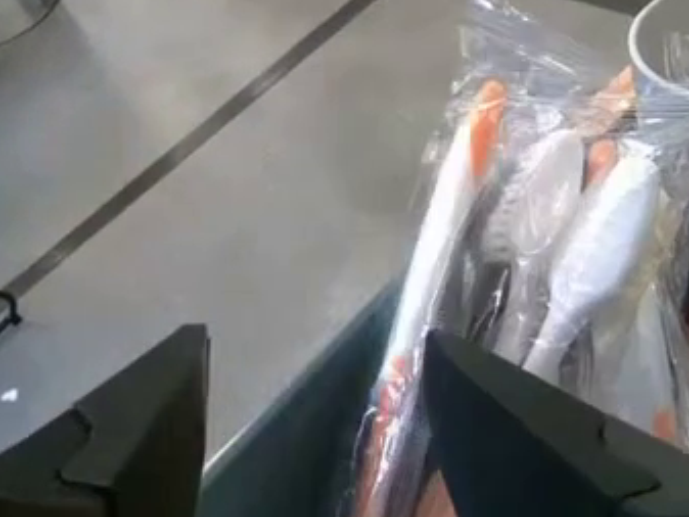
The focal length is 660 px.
(1) Which side of the fingers is the toothbrush seen at 606,240 on, and how far over?
a. left by 5.5 centimetres
b. right by 5.5 centimetres
Solution: b.
(2) Should the gripper go up or down in the onboard camera view so it's aimed squarely at the toothbrush seen at 606,240?
a. down
b. up
Solution: b.
(3) how far do I still have to push forward to be even with the toothbrush seen at 606,240
Solution: 2.1 centimetres.
